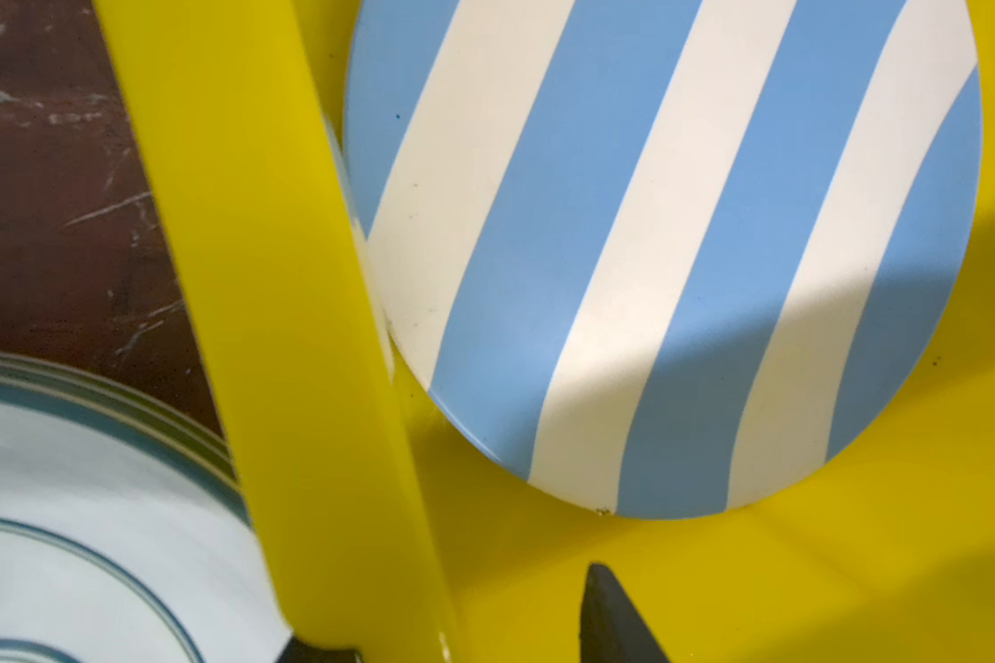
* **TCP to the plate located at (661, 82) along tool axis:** 111mm
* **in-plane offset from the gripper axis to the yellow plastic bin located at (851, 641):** 81mm right and 36mm down
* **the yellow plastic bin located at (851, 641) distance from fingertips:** 89mm
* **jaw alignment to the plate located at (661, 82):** 57mm right and 51mm up
